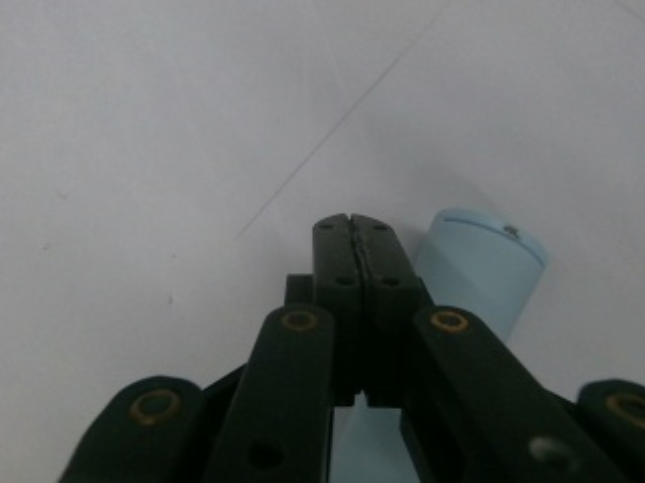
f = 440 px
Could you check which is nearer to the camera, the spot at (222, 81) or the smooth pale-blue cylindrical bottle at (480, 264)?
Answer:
the smooth pale-blue cylindrical bottle at (480, 264)
